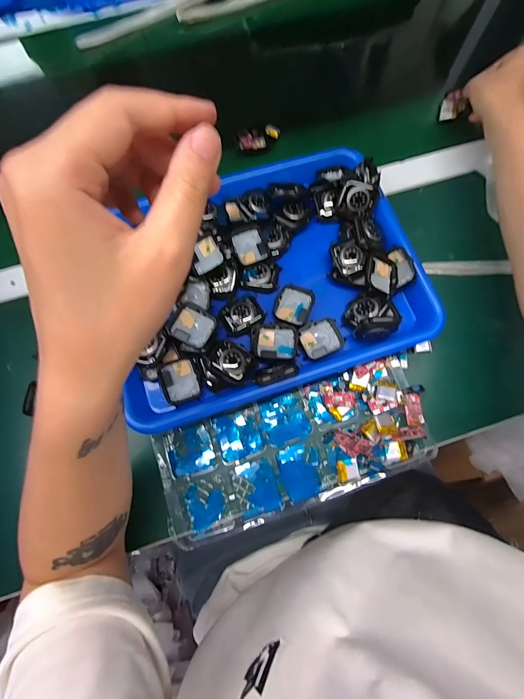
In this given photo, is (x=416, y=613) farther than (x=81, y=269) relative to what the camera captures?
Yes

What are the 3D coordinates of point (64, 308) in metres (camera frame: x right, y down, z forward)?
(-0.073, -0.015, 0.119)

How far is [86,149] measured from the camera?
0.354ft

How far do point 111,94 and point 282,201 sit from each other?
0.906 ft

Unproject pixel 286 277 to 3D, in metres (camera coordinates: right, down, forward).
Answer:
(0.027, -0.078, 0.355)

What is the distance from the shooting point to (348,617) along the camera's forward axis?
0.764 ft

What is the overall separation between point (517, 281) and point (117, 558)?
423mm

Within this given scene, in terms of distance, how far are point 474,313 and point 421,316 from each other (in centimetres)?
7.8

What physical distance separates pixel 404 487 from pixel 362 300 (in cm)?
24.7

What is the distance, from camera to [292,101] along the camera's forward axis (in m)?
0.90

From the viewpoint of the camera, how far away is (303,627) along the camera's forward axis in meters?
0.22

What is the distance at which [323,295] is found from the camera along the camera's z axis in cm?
34.8

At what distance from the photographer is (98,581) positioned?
0.715 feet

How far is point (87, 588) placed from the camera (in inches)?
8.37

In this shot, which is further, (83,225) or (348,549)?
(348,549)

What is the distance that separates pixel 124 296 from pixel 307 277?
0.26 metres

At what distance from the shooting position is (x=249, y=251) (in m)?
0.35

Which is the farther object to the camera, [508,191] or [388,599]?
[508,191]

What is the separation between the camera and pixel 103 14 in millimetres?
504

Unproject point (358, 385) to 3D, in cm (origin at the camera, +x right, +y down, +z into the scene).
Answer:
(9.8, 3.7, 33.1)

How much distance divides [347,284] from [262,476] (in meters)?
0.22

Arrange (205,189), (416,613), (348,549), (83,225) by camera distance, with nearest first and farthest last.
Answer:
1. (83,225)
2. (205,189)
3. (416,613)
4. (348,549)

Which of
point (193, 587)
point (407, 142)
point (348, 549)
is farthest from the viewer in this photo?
point (407, 142)
